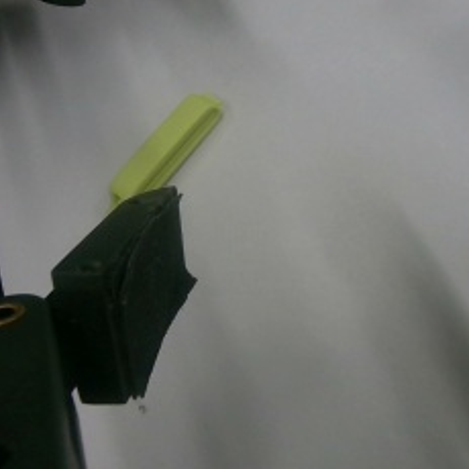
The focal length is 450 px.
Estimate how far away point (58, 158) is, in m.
0.20
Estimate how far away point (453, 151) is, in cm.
15.4
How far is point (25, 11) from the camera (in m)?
0.24
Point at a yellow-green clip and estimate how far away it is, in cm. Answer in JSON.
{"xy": [160, 158], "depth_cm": 17.0}
